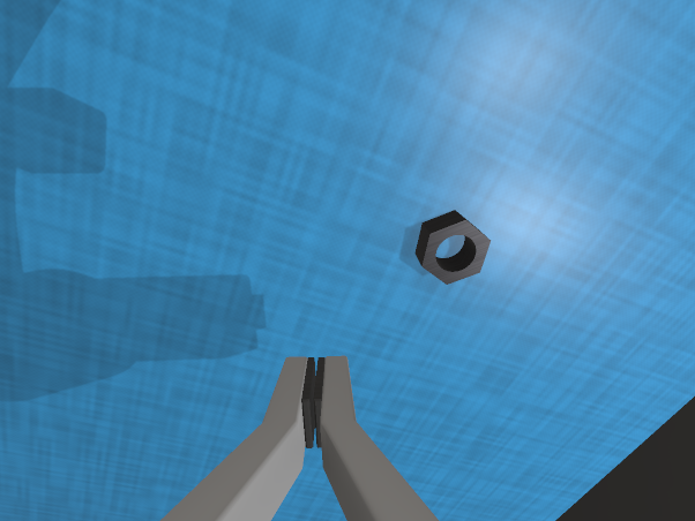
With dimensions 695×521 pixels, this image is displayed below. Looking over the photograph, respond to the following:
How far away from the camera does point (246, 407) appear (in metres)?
0.238

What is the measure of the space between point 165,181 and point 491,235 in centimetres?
17.3

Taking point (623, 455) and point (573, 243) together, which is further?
point (623, 455)

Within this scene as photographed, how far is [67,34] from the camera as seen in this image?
0.142m

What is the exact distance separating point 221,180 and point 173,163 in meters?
0.023

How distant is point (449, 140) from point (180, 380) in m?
0.221

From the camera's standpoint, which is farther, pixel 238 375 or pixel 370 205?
pixel 238 375

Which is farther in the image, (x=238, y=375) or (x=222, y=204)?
(x=238, y=375)

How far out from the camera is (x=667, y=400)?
0.828ft

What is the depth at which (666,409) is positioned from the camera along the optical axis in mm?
257

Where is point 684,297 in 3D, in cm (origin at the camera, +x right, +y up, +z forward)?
(21.4, -2.4, 21.2)

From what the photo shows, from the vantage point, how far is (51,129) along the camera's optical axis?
157 millimetres

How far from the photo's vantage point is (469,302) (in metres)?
0.207

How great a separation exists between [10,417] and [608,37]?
0.412 m

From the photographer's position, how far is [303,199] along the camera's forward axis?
175 millimetres

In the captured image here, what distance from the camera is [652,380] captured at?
243mm

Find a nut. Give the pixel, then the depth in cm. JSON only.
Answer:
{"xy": [457, 262], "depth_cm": 18.5}

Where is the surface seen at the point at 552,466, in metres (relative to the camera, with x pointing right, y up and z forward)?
(0.173, -0.174, 0.282)
